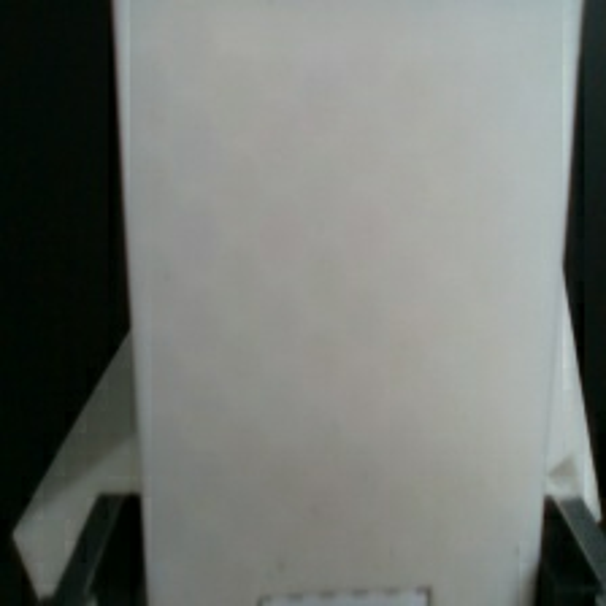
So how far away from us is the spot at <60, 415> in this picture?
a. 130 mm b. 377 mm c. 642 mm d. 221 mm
d
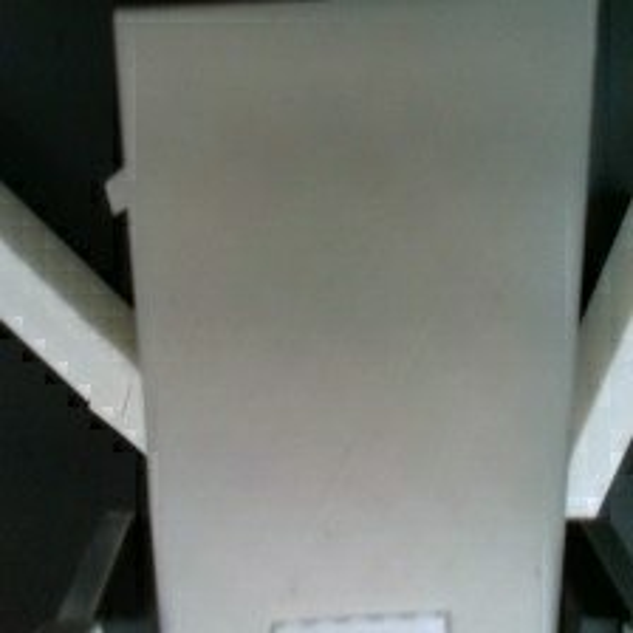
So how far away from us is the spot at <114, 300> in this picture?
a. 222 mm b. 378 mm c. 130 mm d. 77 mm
a
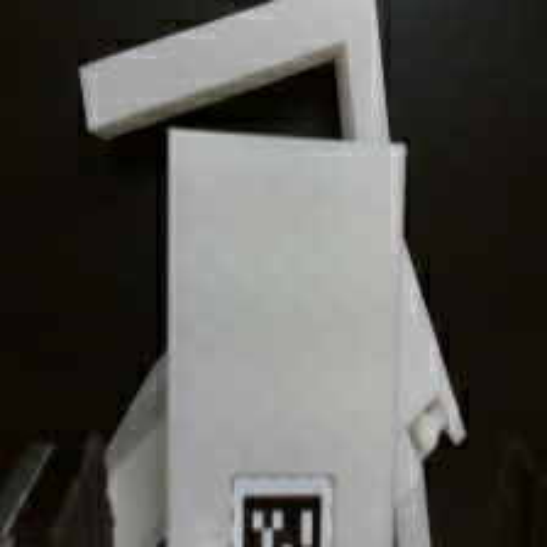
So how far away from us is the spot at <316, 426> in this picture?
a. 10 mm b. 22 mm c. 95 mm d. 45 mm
c
